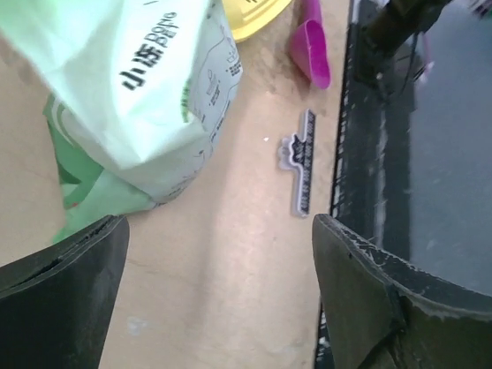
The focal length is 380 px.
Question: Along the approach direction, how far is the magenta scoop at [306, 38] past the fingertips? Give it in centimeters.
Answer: about 37.1 cm

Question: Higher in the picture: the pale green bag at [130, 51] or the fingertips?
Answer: the pale green bag at [130, 51]

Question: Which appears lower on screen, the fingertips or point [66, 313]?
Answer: point [66, 313]

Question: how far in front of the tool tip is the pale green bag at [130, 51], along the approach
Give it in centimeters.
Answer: about 10.0 cm

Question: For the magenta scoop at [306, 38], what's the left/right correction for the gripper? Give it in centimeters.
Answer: right: 9.7 cm

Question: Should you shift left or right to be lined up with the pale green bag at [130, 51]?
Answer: left

